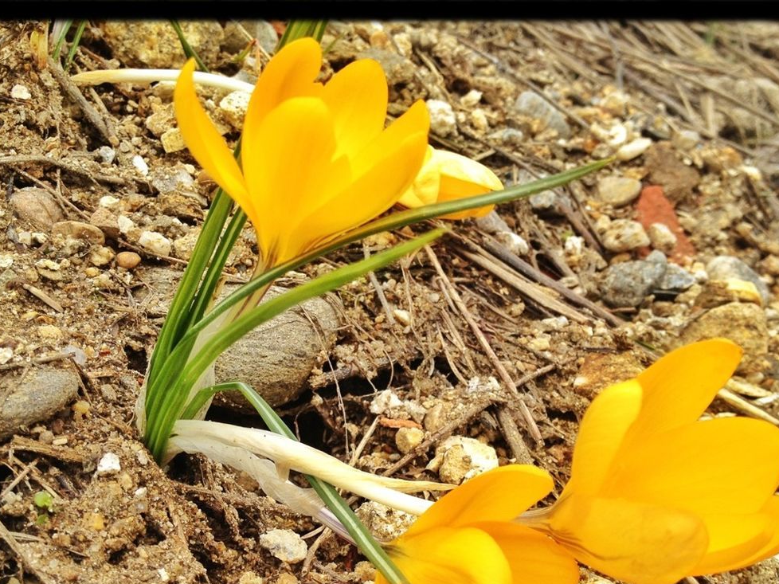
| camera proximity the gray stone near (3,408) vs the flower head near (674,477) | the flower head |
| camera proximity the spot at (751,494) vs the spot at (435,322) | the spot at (751,494) |
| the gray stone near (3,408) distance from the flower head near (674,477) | 129 millimeters |
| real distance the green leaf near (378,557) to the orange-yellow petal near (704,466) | 57 millimeters |
